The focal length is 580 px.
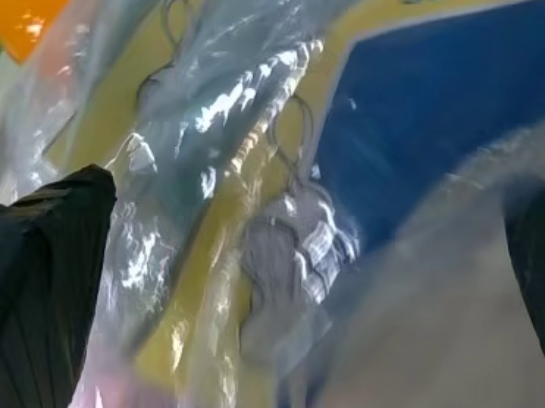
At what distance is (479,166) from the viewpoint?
95 mm

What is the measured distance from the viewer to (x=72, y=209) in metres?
0.084

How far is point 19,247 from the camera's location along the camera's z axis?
68 mm

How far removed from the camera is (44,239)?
0.072 metres

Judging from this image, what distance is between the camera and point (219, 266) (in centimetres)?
11.7

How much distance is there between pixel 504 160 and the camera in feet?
0.308

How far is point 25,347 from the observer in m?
0.065

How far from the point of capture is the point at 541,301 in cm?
9.3

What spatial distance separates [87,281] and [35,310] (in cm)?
2.3

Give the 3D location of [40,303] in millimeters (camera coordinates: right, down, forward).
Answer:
(-28, 12, 69)

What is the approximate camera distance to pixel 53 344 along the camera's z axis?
7.4cm

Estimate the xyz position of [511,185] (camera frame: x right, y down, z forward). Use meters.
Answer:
(0.039, -0.003, 0.097)

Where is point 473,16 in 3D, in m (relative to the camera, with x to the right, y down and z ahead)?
(0.034, -0.031, 0.096)
